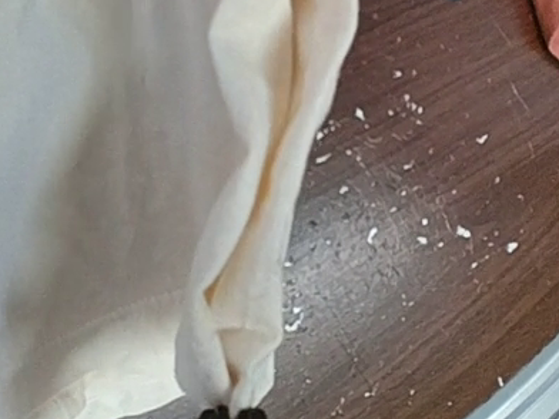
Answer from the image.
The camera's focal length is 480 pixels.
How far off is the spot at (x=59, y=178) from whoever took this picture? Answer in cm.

12.7 cm.

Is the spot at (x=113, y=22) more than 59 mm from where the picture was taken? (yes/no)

Yes.

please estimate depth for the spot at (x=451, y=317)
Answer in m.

0.199 m.

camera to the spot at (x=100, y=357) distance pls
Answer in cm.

13.8 cm.

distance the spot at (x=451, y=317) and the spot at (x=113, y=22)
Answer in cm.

17.6 cm.

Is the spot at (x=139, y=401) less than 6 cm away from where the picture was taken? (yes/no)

No.

